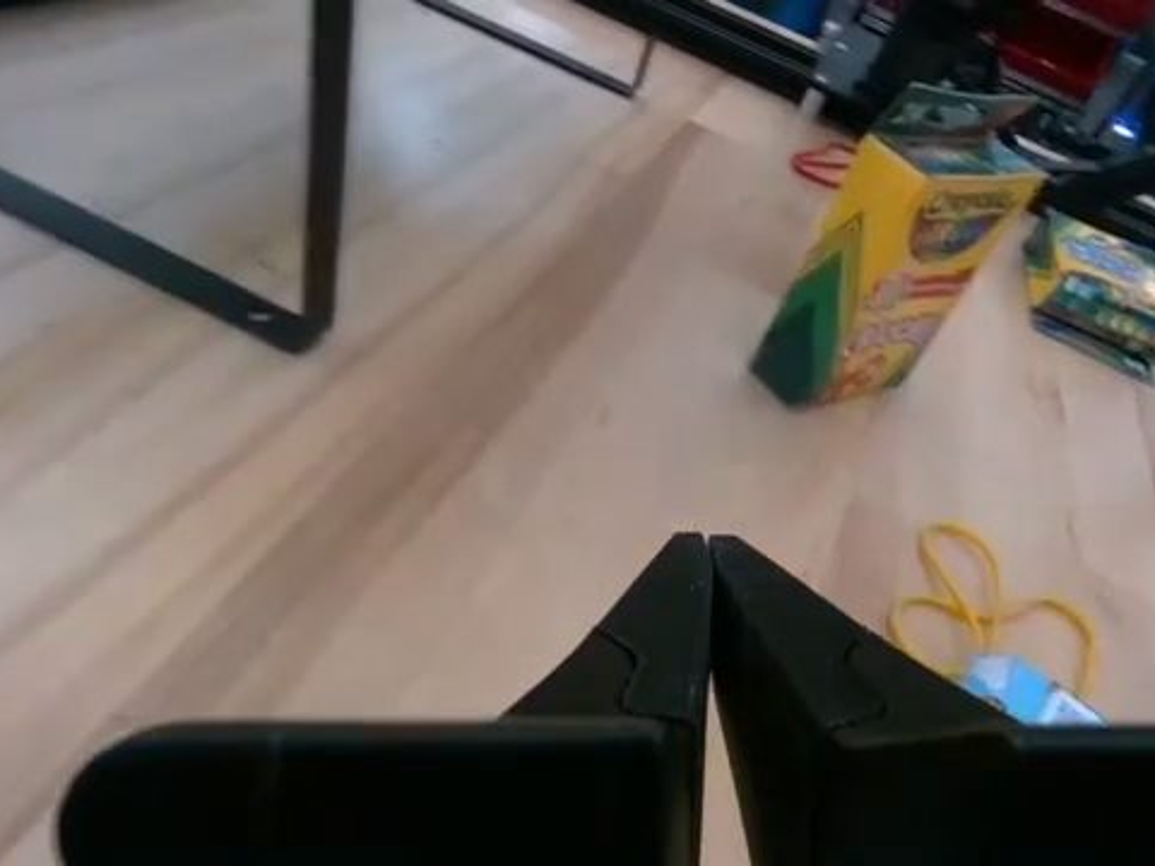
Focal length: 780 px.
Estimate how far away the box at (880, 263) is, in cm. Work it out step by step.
Physical size ≈ 12.3 cm
Edge pixels: (783, 400), (1000, 94)
Size in the image = √((1000 - 783)² + (400 - 94)²) = 375 px
Depth = focal length · physical size / size in the image = 780 · 12.3 / 375 = 25.6 cm
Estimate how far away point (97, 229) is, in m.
0.243
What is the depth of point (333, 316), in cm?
23.3
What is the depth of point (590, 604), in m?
0.204
